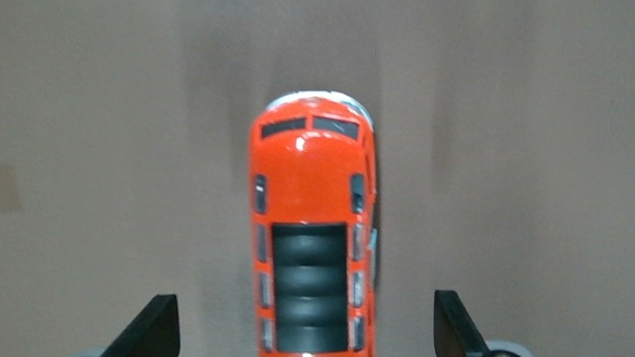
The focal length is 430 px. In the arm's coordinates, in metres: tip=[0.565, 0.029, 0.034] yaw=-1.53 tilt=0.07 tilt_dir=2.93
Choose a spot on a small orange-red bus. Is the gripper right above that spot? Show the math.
Small orange-red bus: pixel (314, 193)
Where the gripper would land: (308, 301)
Offset right in the image ≈ 0.004 m
Offset up in the image ≈ 0.044 m
Image right, in the arm's axes = (cos(yaw), sin(yaw)) = (cos(-1.53), sin(-1.53)) = (0.041, -0.999)
Image up, in the arm's axes = (-sin(yaw), cos(yaw)) = (0.999, 0.041)
Move = offset right × image right + offset up × image up = 0.004 × (0.041, -0.999) + 0.044 × (0.999, 0.041) = (0.044, -0.002) m
Goal = tip + move = (0.565, 0.029) + (0.044, -0.002) = (0.609, 0.027) m
Length of the move = √(0.044² + (-0.002)²) = 0.044 m
Lined up (within 0.02 m)? 0.044 ≥ 0.02, so no
